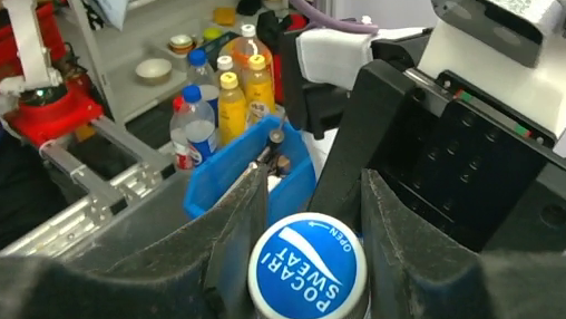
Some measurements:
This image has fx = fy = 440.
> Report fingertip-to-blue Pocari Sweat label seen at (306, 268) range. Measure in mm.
About 47 millimeters straight-line.
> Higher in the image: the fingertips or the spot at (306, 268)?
In the image, the fingertips appear higher than the spot at (306, 268).
